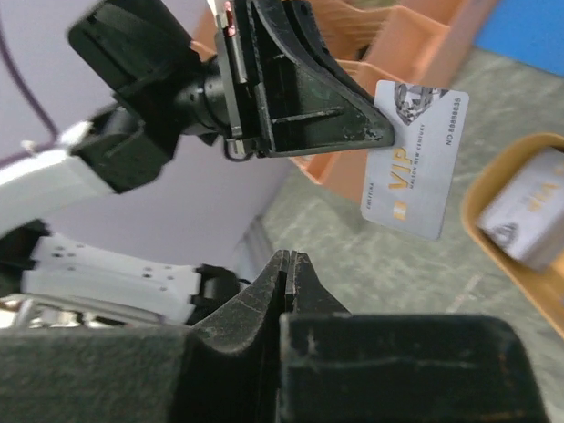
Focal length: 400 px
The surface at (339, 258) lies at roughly 21.7 in from the camera.
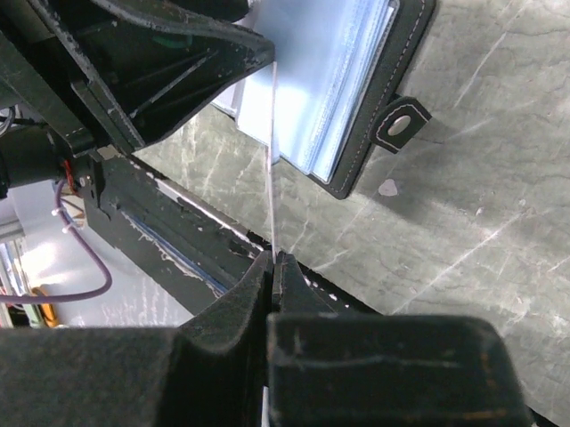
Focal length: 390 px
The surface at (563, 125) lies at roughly 5.3 in from the camera.
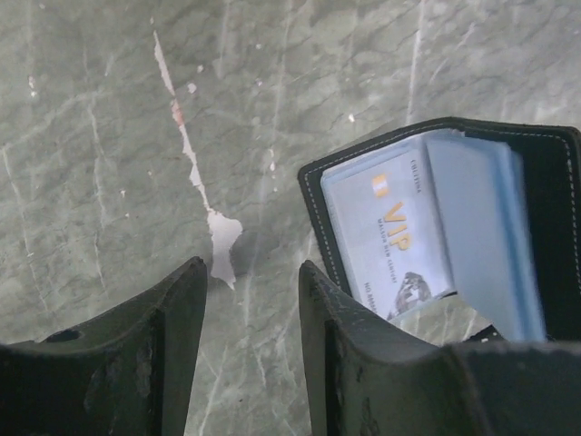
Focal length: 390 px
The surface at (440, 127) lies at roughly 8.0 in from the camera.
